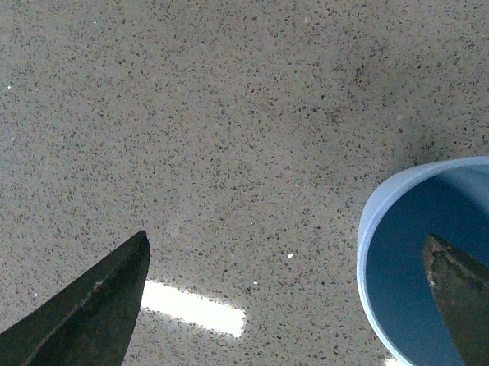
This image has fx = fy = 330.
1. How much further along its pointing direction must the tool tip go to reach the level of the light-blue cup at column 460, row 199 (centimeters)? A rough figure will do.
Approximately 8 centimeters.
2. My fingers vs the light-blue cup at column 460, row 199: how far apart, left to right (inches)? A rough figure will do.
It comes to 5 inches to the right.
